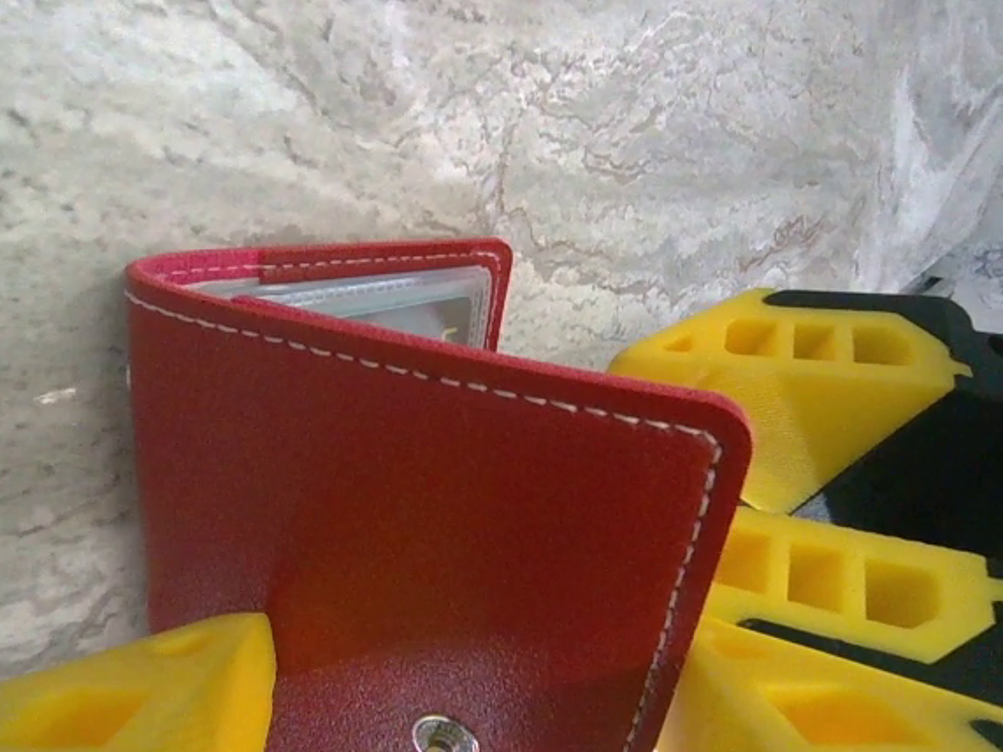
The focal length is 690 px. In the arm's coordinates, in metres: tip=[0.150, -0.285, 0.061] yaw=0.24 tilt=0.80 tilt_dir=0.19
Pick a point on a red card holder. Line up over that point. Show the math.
Red card holder: pixel (408, 498)
Where the gripper would land: (459, 650)
Error right in the image ≈ -0.006 m
Error up in the image ≈ 0.028 m
Image right, in the arm's axes = (cos(yaw), sin(yaw)) = (cos(0.24), sin(0.24)) = (0.971, 0.238)
Image up, in the arm's axes = (-sin(yaw), cos(yaw)) = (-0.238, 0.971)
Move = error right × image right + error up × image up = -0.006 × (0.971, 0.238) + 0.028 × (-0.238, 0.971) = (-0.012, 0.026) m
Goal = tip + move = (0.150, -0.285) + (-0.012, 0.026) = (0.138, -0.259) m
Length of the move = √((-0.012)² + 0.026²) = 0.029 m
Lined up before the move (within 0.02 m)? 0.029 ≥ 0.02, so no
